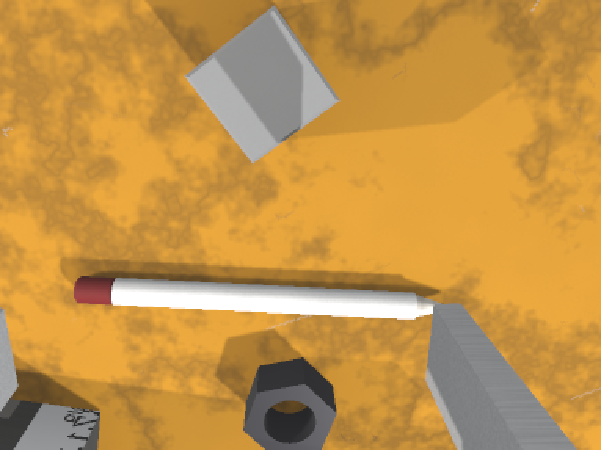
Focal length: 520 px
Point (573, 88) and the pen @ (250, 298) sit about 13.5 centimeters from each other.
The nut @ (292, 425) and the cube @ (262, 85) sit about 14.1 centimeters from each other.
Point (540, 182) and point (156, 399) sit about 17.4 centimeters from each other.
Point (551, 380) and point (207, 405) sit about 14.4 centimeters from each other.
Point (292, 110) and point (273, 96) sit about 0.7 centimeters from each other.
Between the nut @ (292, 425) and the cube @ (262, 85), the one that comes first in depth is the cube.
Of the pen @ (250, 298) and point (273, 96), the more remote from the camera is the pen @ (250, 298).
